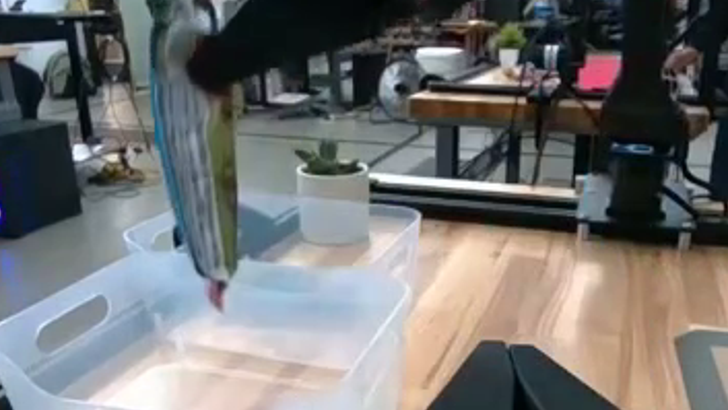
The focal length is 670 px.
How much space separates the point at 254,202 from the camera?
67.5 cm

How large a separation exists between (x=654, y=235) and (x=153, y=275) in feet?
1.628

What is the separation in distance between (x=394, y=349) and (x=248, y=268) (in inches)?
4.97

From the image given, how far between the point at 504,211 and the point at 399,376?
0.376 m

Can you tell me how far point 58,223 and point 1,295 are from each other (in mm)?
818

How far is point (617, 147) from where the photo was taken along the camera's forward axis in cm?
69.3

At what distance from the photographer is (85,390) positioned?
44.1 cm

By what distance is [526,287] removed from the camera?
0.596 metres

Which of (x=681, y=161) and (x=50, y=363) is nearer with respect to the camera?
(x=50, y=363)

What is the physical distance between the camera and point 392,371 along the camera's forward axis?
410mm

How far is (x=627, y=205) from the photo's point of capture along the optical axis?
705 millimetres

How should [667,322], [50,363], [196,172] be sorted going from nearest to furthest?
[196,172]
[50,363]
[667,322]

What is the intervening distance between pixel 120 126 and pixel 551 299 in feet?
12.967

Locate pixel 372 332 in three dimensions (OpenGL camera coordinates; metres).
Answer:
(0.007, -0.088, -0.456)

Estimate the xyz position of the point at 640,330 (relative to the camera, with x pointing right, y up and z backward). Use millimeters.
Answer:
(221, -100, -505)

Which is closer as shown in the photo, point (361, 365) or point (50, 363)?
point (361, 365)

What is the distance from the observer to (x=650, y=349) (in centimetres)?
47.5

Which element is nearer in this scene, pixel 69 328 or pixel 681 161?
pixel 69 328

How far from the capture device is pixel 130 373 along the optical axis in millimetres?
471

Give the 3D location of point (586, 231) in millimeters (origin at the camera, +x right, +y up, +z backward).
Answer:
(246, -29, -713)

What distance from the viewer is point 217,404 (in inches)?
17.13

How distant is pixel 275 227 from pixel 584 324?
330 millimetres

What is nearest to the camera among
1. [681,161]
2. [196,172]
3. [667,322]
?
[196,172]
